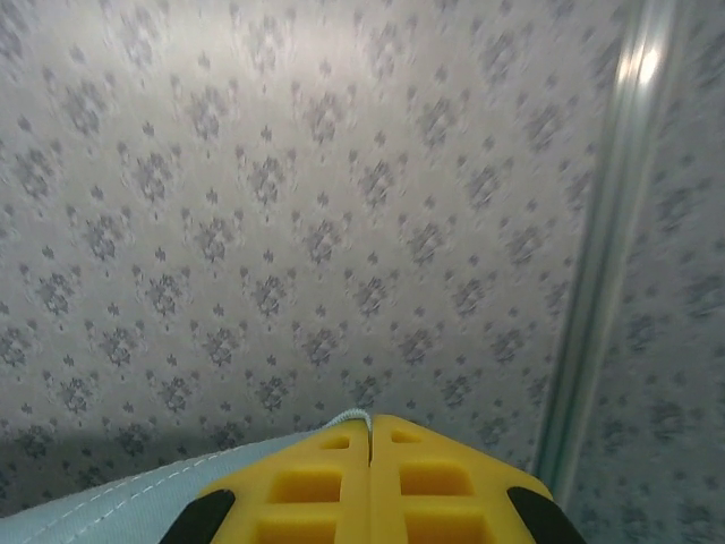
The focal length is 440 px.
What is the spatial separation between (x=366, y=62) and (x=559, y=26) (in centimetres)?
19.5

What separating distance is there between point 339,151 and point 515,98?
0.190 meters

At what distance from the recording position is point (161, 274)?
1.585ft

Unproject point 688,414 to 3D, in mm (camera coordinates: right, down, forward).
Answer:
(293, 128, 396)

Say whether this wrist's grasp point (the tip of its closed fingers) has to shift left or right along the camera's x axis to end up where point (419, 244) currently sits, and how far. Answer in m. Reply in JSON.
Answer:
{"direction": "right", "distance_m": 0.061}

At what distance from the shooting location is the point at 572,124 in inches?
18.38

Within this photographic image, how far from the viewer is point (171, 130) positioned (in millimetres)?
438

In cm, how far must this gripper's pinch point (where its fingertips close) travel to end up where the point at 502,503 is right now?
3.8

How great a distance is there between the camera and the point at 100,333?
1.637 ft

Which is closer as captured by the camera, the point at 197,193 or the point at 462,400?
the point at 197,193

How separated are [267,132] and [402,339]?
27.9cm

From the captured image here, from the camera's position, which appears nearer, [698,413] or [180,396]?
[698,413]

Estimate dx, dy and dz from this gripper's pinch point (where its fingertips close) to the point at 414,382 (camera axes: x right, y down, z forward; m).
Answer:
(0.062, 0.102, 0.461)

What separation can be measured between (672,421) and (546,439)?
19.8cm

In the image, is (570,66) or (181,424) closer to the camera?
(570,66)

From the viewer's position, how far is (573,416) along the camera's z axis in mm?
553

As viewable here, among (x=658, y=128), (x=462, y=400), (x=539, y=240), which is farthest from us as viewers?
(x=462, y=400)

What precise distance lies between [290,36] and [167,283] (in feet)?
0.944

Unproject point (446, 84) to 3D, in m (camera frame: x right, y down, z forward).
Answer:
(0.084, -0.190, 0.445)

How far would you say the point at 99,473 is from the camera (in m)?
0.558

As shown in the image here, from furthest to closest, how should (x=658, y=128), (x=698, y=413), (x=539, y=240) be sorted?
(x=539, y=240)
(x=658, y=128)
(x=698, y=413)

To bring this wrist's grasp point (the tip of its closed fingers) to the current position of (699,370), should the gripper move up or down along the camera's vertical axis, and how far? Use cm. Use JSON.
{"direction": "down", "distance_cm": 5.0}

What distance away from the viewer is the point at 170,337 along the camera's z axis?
50.7cm

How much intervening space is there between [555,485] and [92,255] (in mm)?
639

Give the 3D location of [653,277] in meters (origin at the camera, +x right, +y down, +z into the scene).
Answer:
(0.287, 0.005, 0.436)

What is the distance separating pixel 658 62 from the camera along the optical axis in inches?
16.50

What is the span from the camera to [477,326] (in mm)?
537
